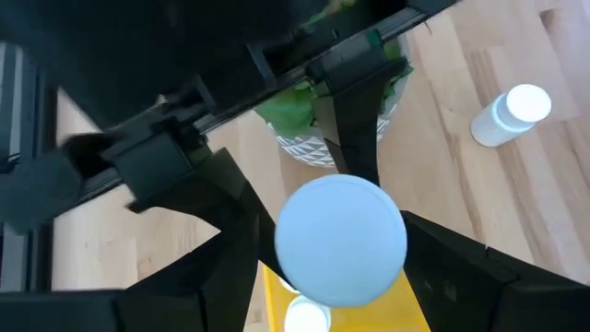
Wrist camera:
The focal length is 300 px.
Input: How far sideways, vertically and forward or back is the bright yellow shallow plastic basket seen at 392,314 from the tool tip?
Output: 8.4 centimetres right, 18.2 centimetres down and 13.4 centimetres forward from the fingertips.
Input: Tell me the distance from the viewpoint to the bottle seen at 519,109.
Output: 26.1 centimetres from the camera.
Input: right shift needed to reach the bottle seen at 519,109? Write 1 for yes and 0 for no.
Output: 1
